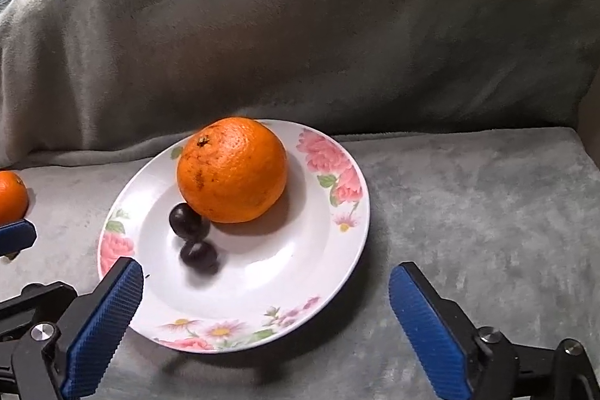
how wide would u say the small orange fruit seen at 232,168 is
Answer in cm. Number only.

6.8

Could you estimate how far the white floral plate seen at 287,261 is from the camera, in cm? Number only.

19.7

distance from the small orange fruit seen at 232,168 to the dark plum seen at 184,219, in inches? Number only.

2.2

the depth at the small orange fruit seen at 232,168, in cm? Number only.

19.3

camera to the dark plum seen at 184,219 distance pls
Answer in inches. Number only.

8.6

